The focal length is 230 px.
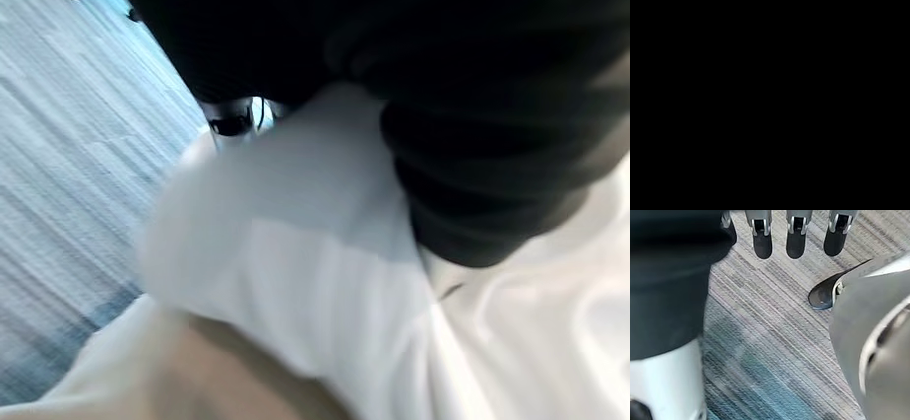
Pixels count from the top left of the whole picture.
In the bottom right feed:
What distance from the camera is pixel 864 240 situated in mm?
514

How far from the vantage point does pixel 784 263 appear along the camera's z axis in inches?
21.66

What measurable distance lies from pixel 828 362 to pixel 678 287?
0.519m

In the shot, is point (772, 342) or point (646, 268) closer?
point (646, 268)

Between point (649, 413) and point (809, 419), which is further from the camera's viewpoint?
point (809, 419)

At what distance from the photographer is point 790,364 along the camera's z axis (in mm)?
557

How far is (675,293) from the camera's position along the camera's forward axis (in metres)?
0.062

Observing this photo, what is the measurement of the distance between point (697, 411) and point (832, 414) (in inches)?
20.20

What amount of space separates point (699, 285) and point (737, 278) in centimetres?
51.9

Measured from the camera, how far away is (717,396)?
0.597 meters

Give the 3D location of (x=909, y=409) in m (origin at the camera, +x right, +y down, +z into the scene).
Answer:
(0.071, 0.048, 0.114)

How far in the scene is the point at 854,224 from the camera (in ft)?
1.688

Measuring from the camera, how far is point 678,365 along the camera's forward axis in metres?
0.076

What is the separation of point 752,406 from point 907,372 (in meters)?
0.512

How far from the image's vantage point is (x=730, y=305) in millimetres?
583

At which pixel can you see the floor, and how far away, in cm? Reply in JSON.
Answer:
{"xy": [770, 316], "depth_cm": 56.5}

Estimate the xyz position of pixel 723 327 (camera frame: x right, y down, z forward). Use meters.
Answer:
(-0.120, 0.031, 0.591)
